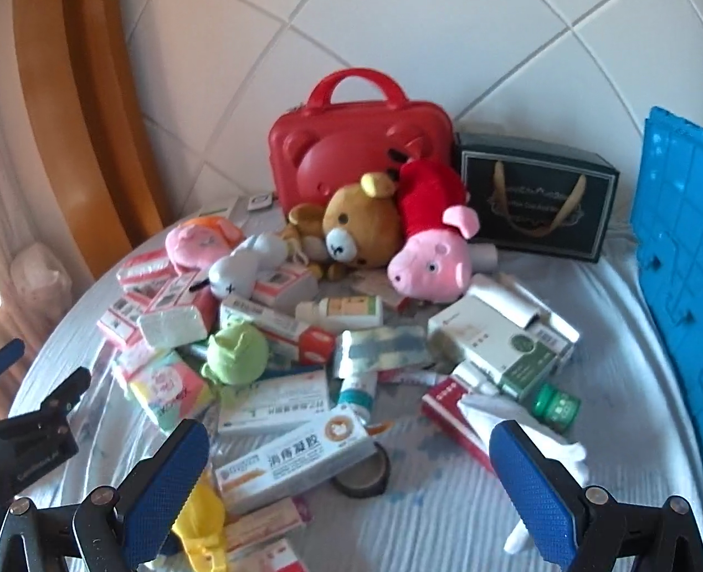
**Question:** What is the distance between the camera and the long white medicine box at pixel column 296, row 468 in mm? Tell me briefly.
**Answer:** Around 252 millimetres.

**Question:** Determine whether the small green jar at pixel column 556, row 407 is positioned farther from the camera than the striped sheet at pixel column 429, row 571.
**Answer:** Yes.

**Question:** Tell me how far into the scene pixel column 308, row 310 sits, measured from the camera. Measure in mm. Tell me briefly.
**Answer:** Approximately 406 millimetres.

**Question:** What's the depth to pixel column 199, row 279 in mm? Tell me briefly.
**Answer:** Pixel column 199, row 279 sits about 424 millimetres away.

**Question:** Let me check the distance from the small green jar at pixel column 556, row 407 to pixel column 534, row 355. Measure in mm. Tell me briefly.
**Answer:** Straight line: 68 millimetres.

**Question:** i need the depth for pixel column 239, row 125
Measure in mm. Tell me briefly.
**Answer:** Maybe 748 millimetres.

